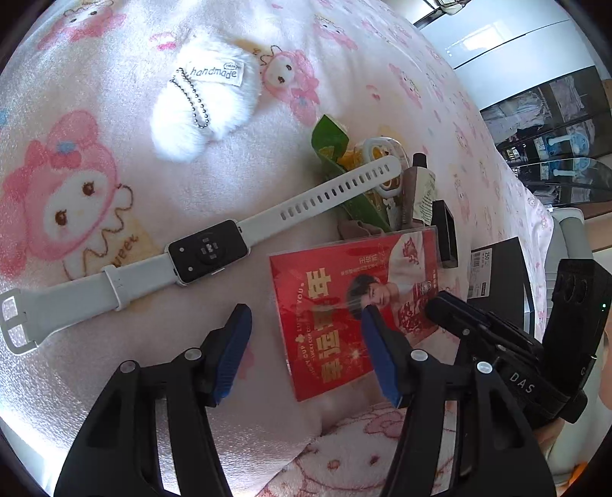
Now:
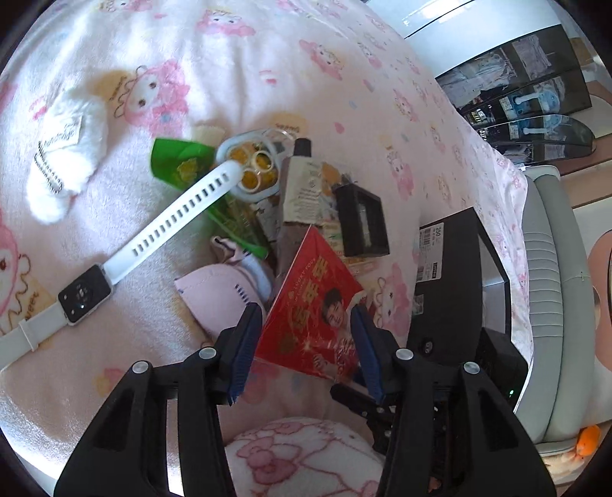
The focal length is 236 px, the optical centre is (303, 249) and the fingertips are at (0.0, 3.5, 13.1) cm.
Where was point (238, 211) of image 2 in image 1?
[377, 202]
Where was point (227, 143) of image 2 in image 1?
[369, 141]
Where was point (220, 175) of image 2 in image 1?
[382, 165]
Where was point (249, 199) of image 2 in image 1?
[384, 194]
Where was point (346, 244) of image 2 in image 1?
[440, 249]
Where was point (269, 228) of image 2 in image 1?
[393, 223]
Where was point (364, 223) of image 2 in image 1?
[448, 236]
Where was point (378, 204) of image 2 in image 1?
[452, 222]
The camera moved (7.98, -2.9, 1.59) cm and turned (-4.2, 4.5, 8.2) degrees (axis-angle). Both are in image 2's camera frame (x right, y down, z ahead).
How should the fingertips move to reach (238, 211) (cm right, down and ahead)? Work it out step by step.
Same point in image 1: (377, 202)
Lens distortion: small
With the camera's turn undone = (377, 202) rotated by (4.2, -4.5, -8.2) degrees = (350, 176)
Disparity in x = 350 - 238 = 112 px
Pixels from centre = 350 - 303 = 47 px
Depth = (focal length * move right - pixels from centre * move ahead) / disparity = (236 * 7.98 - 47 * 1.59) / 112 = (1883.28 - 74.73) / 112 = 1808.55 / 112 = 16.1 cm
Right of the camera: about -4.7 cm
Down from the camera: about -2.7 cm
Offset = (right, down, depth) - fingertips = (-4.7, -2.7, 16.1) - (0.0, 3.5, 13.1) = (-4.7, -6.2, 3.0) cm
Between the fingers? no
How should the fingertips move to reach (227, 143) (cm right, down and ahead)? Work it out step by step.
Same point in image 1: (369, 141)
Lens distortion: too large to triangulate
Depth: about 15.0 cm
Right of the camera: about -5.4 cm
Down from the camera: about -7.6 cm
Offset = (right, down, depth) - fingertips = (-5.4, -7.6, 15.0) - (0.0, 3.5, 13.1) = (-5.4, -11.1, 1.9) cm
Between the fingers? no
